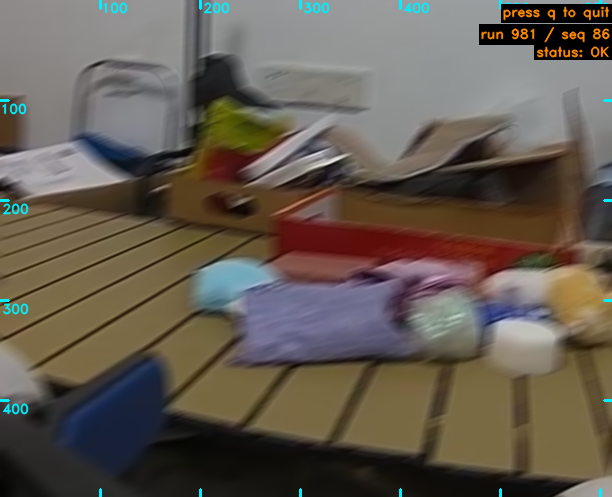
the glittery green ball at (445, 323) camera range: 21.9in.
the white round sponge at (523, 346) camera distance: 20.6in.
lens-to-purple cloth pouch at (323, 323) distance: 21.8in.
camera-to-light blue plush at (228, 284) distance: 25.4in.
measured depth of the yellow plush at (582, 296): 23.3in.
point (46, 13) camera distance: 68.0in.
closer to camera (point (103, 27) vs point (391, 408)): Point (391, 408).
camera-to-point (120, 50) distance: 65.9in.
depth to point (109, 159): 62.0in.
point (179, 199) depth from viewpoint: 39.4in.
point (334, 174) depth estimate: 39.6in.
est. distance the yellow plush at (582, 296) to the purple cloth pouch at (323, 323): 9.4in.
